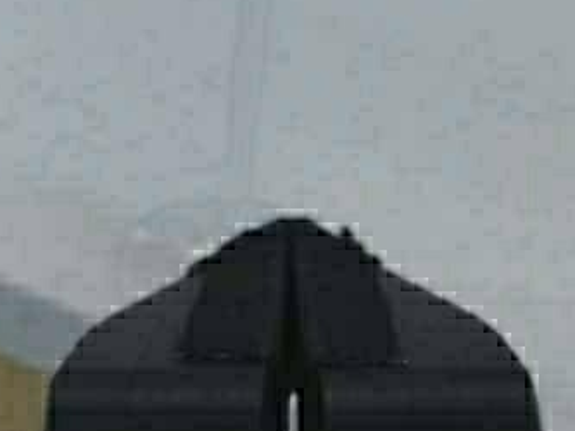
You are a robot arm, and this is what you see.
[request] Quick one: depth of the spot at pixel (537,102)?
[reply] 0.443m
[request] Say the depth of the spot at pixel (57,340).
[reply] 0.347m
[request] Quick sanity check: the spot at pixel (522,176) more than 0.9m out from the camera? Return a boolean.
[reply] false
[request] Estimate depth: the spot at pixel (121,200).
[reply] 0.372m
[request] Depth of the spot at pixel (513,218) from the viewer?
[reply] 0.378m
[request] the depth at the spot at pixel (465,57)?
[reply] 0.469m
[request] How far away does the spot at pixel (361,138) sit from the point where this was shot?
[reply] 0.413m
